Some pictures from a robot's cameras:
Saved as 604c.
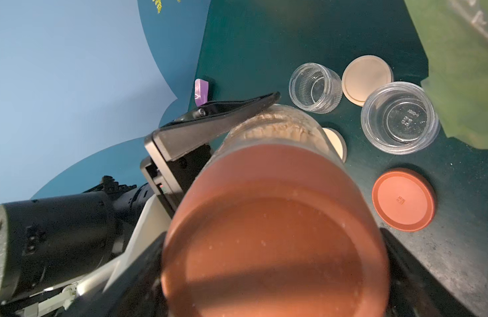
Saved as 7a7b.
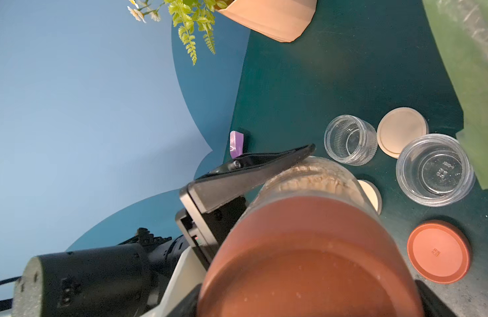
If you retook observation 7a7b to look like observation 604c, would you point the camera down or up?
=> down
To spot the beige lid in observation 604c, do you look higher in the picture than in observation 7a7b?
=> yes
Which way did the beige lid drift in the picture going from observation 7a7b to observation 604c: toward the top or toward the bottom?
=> toward the top
